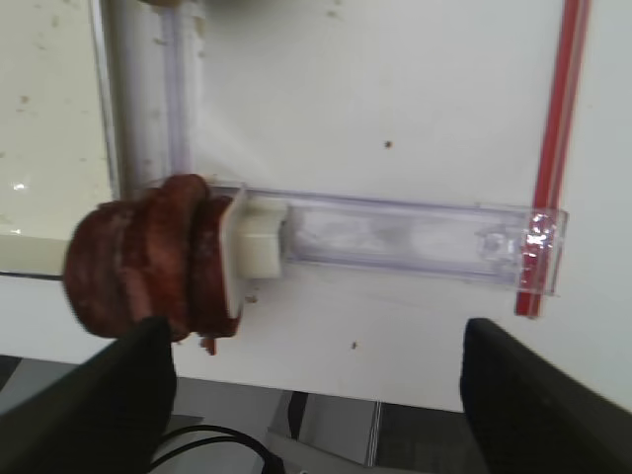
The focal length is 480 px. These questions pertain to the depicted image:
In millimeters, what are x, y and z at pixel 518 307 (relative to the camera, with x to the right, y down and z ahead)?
(94, 40, 227)

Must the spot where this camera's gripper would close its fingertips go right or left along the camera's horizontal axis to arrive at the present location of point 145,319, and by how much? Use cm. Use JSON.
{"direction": "left", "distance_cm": 4.0}

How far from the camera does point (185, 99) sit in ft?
0.705

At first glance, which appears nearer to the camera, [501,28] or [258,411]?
[501,28]

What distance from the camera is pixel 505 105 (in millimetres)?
203

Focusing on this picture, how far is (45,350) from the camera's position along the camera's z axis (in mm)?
260

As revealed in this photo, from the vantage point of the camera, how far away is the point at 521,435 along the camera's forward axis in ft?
0.295

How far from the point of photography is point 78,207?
0.233 m

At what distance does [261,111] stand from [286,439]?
0.317 metres

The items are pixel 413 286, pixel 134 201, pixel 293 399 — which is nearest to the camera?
pixel 134 201

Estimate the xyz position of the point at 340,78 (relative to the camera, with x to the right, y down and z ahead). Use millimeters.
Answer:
(9, -61, 206)

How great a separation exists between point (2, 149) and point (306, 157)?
143mm

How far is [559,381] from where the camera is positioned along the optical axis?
0.087 meters

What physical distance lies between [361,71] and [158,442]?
157 millimetres

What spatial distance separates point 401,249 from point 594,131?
0.308 ft

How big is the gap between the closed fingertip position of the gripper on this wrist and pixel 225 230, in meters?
0.072

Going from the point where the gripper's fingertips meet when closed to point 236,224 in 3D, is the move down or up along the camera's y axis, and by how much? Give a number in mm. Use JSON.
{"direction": "up", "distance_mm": 32}

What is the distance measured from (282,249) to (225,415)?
1.093 feet

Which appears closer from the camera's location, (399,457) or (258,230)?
(258,230)

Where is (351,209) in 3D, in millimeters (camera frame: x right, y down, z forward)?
(15, -6, 221)

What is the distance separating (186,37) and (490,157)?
0.461 ft

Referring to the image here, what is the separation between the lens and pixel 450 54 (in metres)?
0.199

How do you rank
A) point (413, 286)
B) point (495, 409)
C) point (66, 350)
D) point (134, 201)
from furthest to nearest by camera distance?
point (66, 350) > point (413, 286) > point (134, 201) > point (495, 409)

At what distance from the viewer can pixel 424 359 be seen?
0.240 metres

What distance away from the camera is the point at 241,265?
184 millimetres

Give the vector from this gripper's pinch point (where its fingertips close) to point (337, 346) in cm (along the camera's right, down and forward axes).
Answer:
(1.0, 2.9, 12.3)

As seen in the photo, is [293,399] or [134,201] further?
[293,399]
